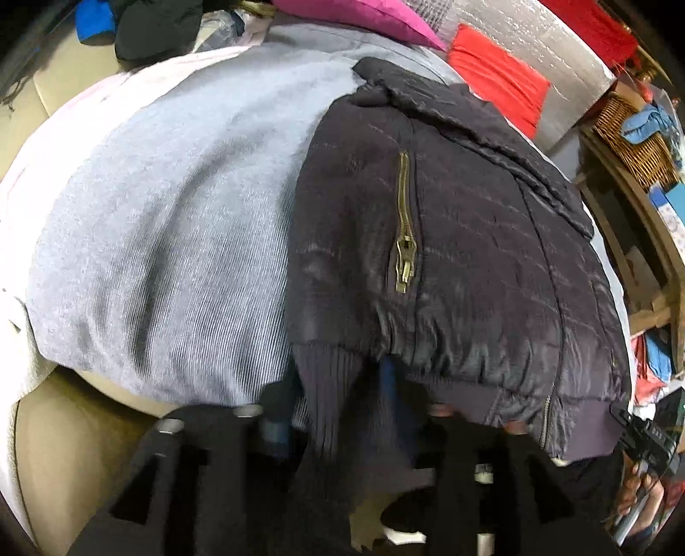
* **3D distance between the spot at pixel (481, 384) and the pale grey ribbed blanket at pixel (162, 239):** 212 millimetres
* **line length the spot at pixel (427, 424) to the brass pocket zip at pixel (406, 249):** 104 millimetres
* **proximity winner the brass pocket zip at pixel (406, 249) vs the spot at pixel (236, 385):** the spot at pixel (236, 385)
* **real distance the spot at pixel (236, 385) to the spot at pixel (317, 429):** 47 millimetres
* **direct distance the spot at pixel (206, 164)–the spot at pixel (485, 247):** 221 millimetres
